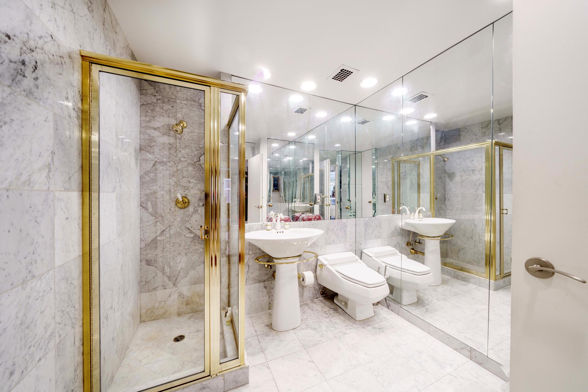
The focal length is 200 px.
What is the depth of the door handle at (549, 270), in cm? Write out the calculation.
Edge pixels: (525, 262), (586, 283)
True size ≈ 20.6 cm
Size in pixels = sqrt((586 - 525)^2 + (283 - 262)^2) = 65 px
Depth = focal length * true size / size in pixels = 200 * 20.6 / 65 = 63.4 cm
